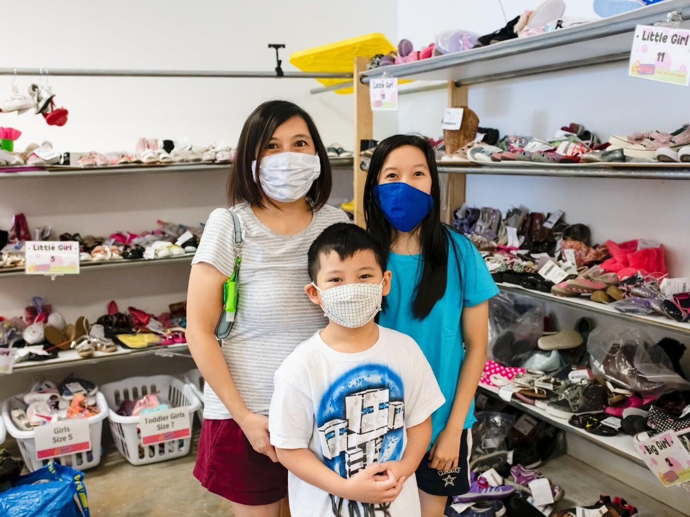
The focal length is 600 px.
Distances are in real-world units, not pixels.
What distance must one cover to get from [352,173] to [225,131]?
0.96 metres

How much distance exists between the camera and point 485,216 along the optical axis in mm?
3414

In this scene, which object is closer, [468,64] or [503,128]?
[468,64]

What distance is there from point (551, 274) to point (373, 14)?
8.06ft

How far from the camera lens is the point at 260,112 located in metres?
1.59

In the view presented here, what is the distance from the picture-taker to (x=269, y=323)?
1580 millimetres

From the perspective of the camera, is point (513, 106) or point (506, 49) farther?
point (513, 106)

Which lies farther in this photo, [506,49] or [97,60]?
[97,60]

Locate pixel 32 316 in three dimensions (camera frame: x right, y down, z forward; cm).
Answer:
(-180, 33, 347)

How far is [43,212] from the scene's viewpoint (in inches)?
139

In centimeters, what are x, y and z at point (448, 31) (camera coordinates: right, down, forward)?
(48, -106, 281)

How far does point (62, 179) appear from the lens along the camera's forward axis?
3.56 meters

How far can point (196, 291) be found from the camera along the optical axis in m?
1.53

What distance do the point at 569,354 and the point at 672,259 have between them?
65 centimetres

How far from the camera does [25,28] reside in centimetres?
336

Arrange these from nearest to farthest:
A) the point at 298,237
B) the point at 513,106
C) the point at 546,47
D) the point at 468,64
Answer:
1. the point at 298,237
2. the point at 546,47
3. the point at 468,64
4. the point at 513,106

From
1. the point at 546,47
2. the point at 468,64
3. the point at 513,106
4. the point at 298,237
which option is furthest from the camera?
the point at 513,106

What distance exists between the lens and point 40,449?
3.02 metres

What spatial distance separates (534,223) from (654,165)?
1.06 meters

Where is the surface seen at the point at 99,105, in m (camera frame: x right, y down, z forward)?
(-1.45, -0.91, 3.57)

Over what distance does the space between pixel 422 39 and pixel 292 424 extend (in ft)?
10.7

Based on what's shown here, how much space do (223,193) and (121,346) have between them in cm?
121

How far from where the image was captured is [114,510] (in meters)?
2.84
